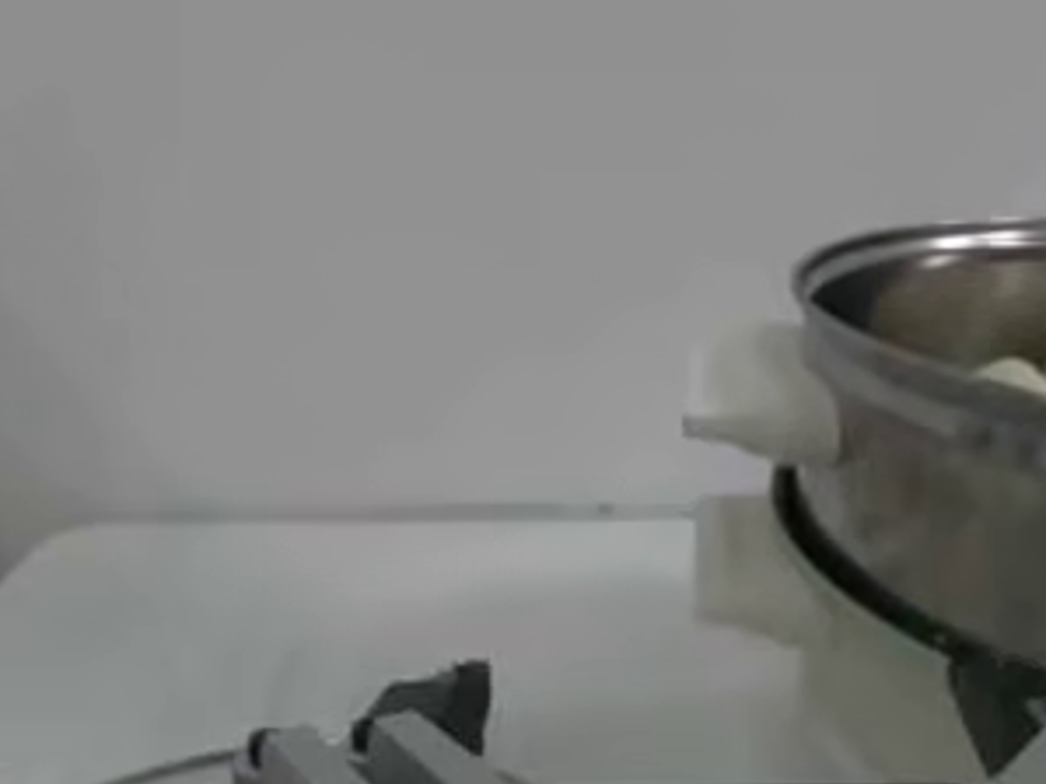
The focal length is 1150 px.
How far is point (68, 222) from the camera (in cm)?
64.2
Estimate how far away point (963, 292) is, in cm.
45.8
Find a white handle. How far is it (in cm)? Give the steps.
Location: (760, 400)
Edge pixels: (690, 393), (830, 393)
Size in the image = 830 - 690 = 140 px
Real size ~ 4.1 cm
Distance from the camera = focal length * real size / size in the image = 1150 * 4.1 / 140 = 33.7 cm
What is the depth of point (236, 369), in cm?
67.4
